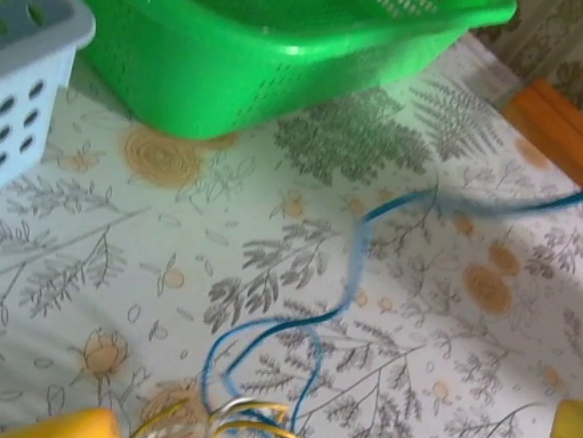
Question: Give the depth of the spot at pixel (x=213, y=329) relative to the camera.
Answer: 0.234 m

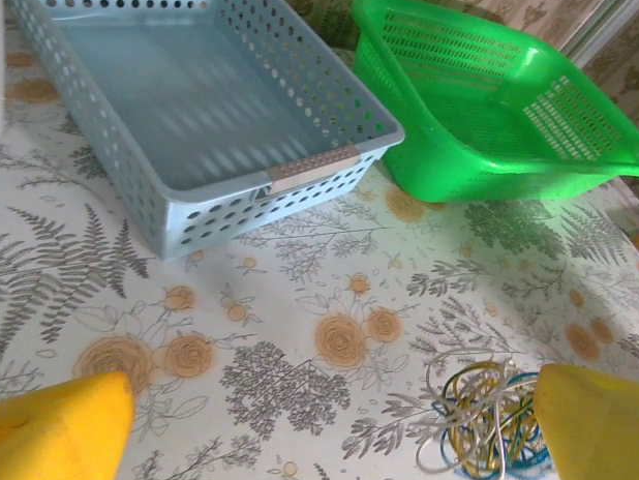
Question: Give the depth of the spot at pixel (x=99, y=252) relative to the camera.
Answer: 0.265 m

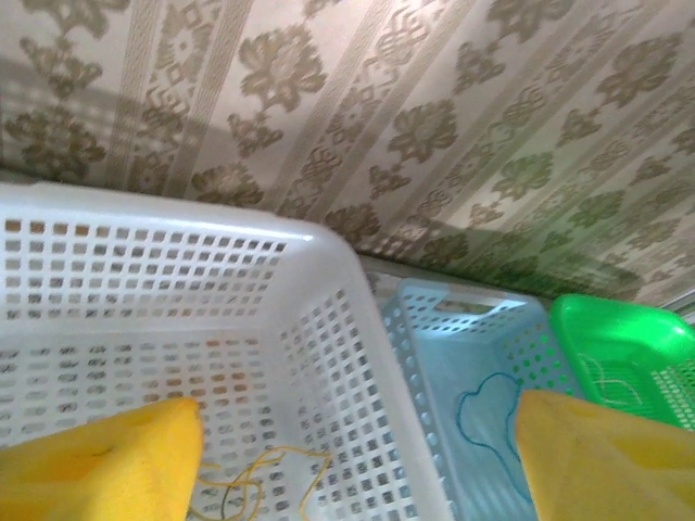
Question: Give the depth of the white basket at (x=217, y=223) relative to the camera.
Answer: 0.274 m

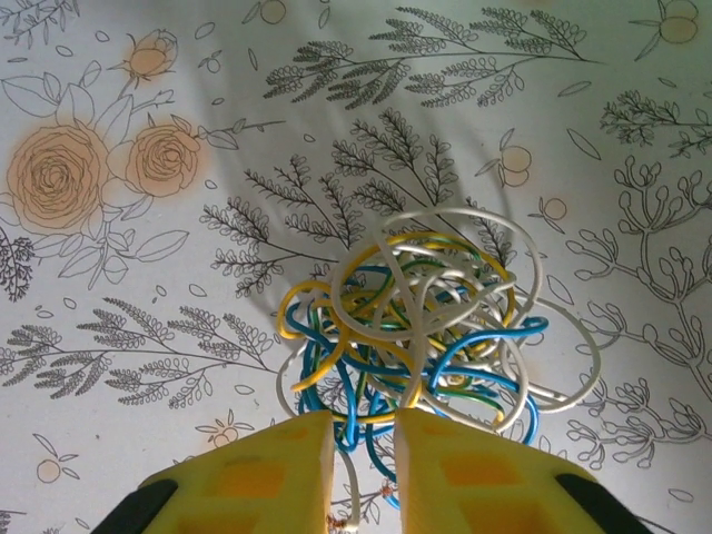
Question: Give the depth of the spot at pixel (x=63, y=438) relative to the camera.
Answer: 0.149 m

